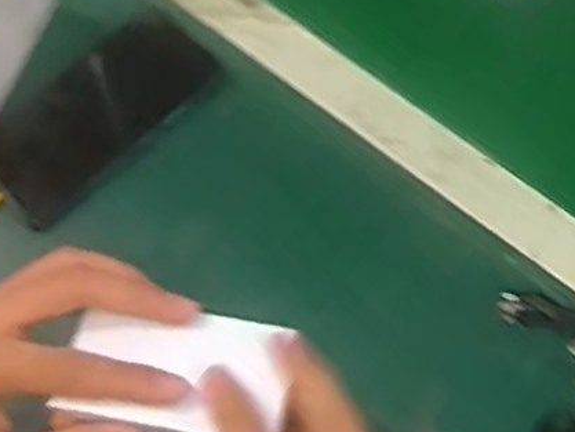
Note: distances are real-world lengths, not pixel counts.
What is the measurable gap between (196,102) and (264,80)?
0.147ft

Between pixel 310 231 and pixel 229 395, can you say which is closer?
pixel 229 395

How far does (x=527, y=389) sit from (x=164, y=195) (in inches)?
9.41

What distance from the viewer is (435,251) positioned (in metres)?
0.554

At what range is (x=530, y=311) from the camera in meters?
0.533

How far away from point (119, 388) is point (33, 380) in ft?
0.114

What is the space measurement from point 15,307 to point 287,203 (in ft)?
0.695

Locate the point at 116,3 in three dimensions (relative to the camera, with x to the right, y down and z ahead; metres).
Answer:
(-0.111, -0.138, 0.601)

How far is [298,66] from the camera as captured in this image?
603 mm

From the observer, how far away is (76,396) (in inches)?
15.33

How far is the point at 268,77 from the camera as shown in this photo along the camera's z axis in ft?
1.923

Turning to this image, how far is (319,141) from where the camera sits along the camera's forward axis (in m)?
0.577

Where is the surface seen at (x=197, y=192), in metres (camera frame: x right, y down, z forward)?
(-0.055, -0.015, 0.576)

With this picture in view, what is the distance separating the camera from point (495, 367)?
20.88 inches

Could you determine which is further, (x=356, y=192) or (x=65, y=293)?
(x=356, y=192)

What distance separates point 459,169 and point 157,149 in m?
0.186

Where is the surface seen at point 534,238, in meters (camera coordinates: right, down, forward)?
(0.147, 0.013, 0.563)

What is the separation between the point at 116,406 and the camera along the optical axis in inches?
15.44

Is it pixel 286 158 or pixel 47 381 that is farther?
pixel 286 158

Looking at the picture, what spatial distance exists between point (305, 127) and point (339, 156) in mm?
28

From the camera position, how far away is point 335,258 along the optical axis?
0.568m
